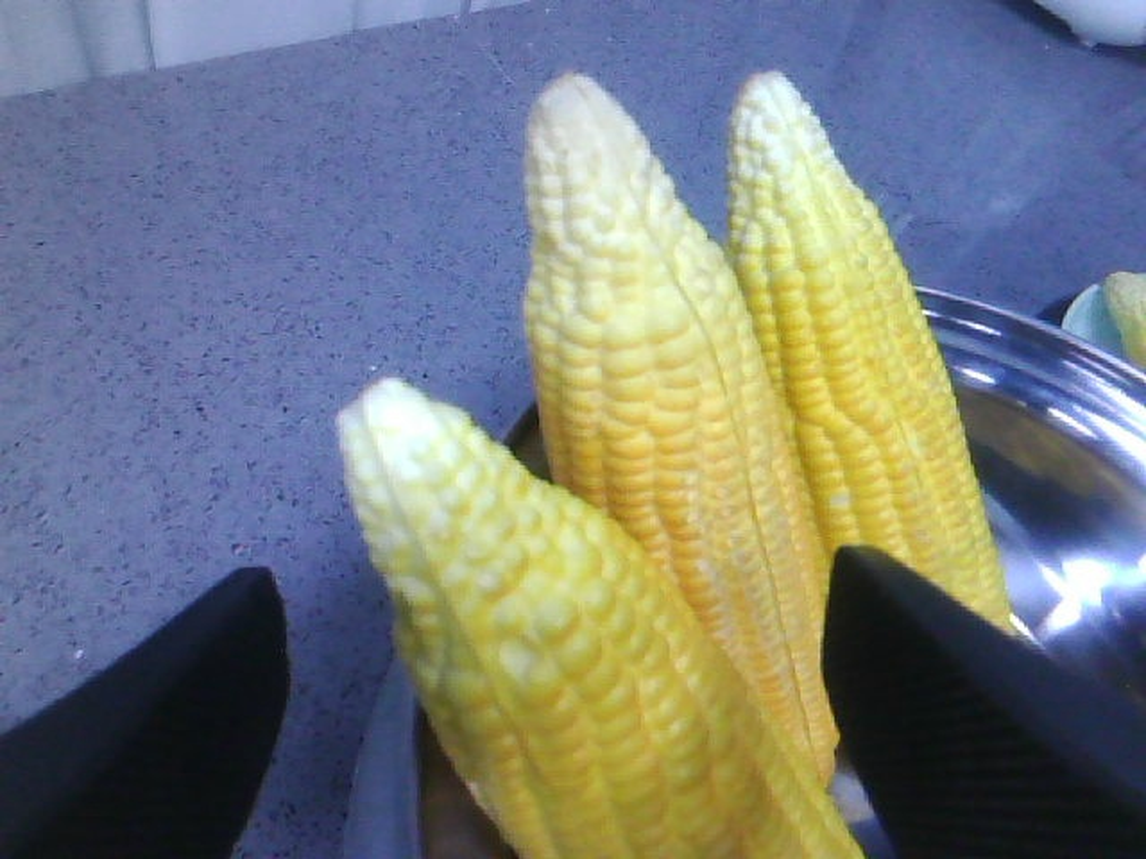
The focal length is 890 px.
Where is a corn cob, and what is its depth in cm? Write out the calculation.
Location: (595, 720)
Edges: (444, 749), (670, 581)
Span in pixels = sqrt((670 - 444)^2 + (749 - 581)^2) = 282 px
Real span: about 4.5 cm
Depth = focal length * real span / span in pixels = 890 * 4.5 / 282 = 14.2 cm
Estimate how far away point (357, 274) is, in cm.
39.1
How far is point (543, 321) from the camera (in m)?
0.156
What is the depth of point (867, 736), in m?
0.108
